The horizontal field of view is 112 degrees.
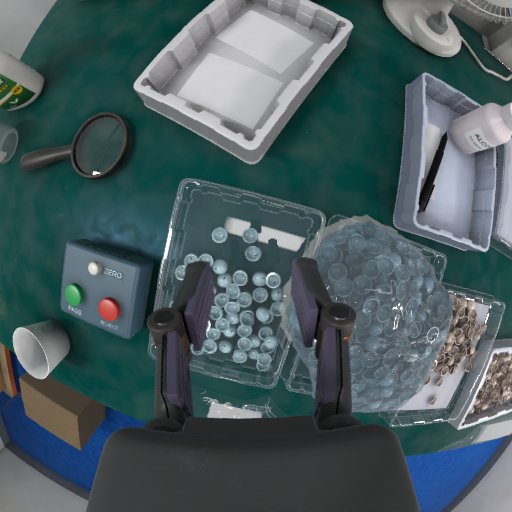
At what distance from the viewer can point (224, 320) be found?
0.28 m

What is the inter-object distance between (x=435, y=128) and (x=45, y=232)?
52.8cm

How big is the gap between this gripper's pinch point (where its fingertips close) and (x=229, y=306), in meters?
0.15

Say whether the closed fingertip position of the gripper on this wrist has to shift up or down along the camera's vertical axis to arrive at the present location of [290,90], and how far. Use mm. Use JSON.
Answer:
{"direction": "up", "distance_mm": 179}

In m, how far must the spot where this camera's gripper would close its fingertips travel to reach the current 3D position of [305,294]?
0.03

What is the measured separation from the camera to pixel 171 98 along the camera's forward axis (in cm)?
21.6

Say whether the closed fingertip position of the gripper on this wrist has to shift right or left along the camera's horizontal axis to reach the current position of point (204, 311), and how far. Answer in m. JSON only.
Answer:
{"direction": "left", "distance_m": 0.023}

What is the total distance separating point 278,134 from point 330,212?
101 millimetres

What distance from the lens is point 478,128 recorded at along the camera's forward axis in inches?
7.72

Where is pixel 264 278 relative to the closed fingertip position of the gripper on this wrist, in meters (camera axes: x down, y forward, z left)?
(0.004, 0.133, -0.011)

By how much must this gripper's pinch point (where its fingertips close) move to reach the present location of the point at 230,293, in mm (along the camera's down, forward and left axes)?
(21, 137, 25)

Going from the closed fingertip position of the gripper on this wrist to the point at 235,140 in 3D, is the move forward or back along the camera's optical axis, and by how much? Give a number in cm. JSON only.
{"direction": "forward", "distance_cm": 8.6}

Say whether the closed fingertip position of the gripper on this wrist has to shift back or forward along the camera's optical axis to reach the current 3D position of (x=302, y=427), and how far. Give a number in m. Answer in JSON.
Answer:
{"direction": "back", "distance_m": 0.083}

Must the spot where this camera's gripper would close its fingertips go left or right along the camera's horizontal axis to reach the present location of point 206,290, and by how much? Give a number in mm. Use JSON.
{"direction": "left", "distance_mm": 23}

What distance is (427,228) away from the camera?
0.23 meters

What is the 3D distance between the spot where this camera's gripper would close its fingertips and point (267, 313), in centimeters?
13.8

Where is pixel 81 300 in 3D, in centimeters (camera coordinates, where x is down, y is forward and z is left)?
(4.7, 23.1, 18.4)

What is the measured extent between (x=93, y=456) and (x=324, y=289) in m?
2.08

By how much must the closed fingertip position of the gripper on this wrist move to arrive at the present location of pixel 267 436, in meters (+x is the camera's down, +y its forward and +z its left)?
(0.021, -0.086, -0.005)

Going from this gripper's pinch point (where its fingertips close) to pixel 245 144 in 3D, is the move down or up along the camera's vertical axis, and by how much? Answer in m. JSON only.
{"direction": "up", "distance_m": 0.120}
